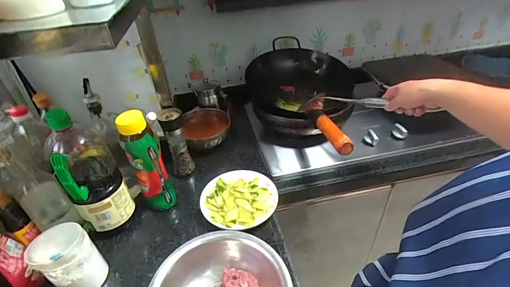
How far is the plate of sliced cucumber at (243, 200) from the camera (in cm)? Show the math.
Edges: (199, 200), (278, 200)
Physical span: about 18.7 cm
Apparent span = 278 - 199 = 79 px
Focal length: about 280 px
Depth = focal length * physical span / apparent span = 280 * 18.7 / 79 = 66.3 cm
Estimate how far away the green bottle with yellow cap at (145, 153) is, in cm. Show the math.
Edges: (124, 111), (168, 209)
Physical span: about 23.8 cm
Apparent span = sqrt((168 - 124)^2 + (209 - 111)^2) = 107 px
Depth = focal length * physical span / apparent span = 280 * 23.8 / 107 = 62.3 cm
